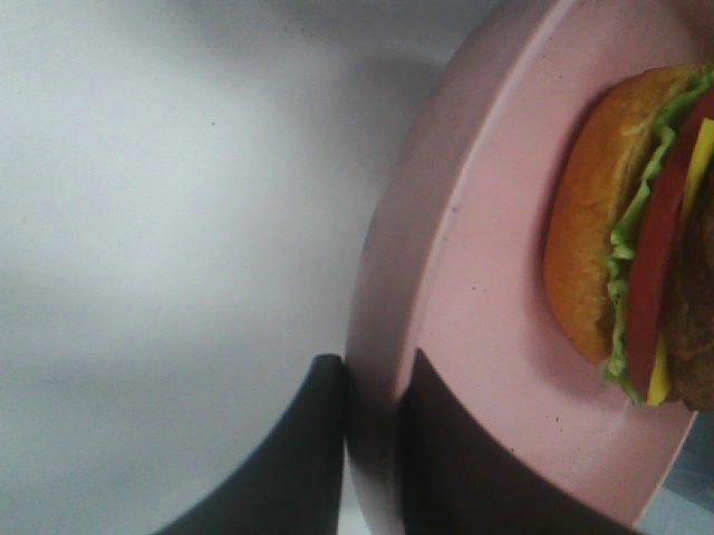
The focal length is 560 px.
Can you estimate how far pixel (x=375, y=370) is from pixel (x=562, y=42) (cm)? 9.2 cm.
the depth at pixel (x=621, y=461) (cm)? 19.9 cm.
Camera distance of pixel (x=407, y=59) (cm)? 22.4 cm.
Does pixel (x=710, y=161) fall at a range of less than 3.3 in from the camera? No.
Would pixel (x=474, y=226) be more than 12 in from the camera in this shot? No.
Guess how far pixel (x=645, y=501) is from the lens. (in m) 0.193 m.
